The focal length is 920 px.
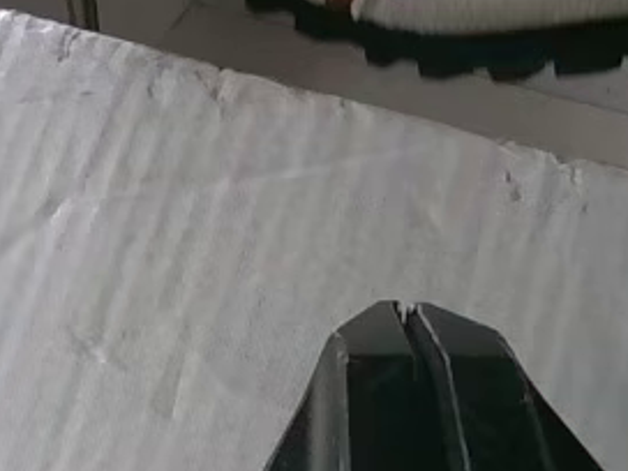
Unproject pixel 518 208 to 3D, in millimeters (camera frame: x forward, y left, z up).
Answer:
(123, -28, 3)

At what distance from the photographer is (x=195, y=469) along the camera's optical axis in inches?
4.51

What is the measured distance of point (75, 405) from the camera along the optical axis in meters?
0.12

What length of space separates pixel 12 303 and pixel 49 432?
1.8 centimetres

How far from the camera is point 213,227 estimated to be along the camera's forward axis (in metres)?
0.12

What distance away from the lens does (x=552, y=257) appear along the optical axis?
0.12 meters

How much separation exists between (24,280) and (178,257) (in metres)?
0.02

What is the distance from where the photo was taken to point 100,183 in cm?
12.7

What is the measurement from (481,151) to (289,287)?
3.2cm

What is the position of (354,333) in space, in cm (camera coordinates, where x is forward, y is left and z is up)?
(10.1, -0.5, -1.1)

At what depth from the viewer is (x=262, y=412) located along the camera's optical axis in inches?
4.56

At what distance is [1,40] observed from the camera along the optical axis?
136mm

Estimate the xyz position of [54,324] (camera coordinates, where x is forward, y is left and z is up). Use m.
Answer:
(0.122, 0.034, -0.012)

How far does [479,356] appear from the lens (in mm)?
87

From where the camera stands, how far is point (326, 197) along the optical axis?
0.409ft

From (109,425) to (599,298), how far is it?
6.6cm

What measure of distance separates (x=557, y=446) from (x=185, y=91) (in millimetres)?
80

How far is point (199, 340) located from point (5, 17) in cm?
5.8
